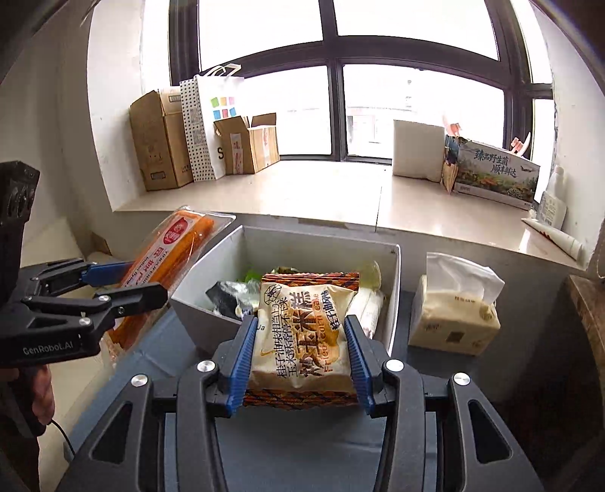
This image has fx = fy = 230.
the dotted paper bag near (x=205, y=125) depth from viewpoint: 0.647 m.
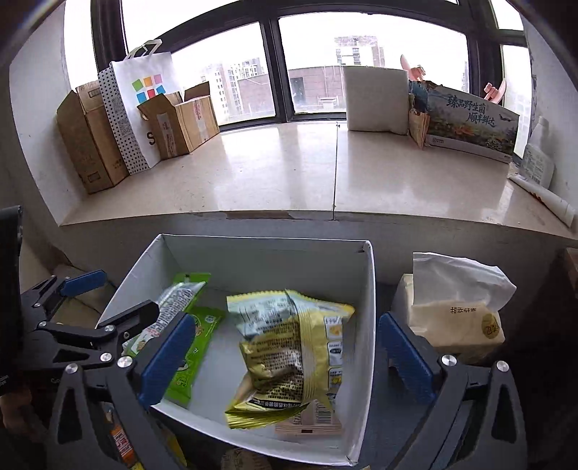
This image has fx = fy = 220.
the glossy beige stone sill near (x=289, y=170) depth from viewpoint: 0.356 m.
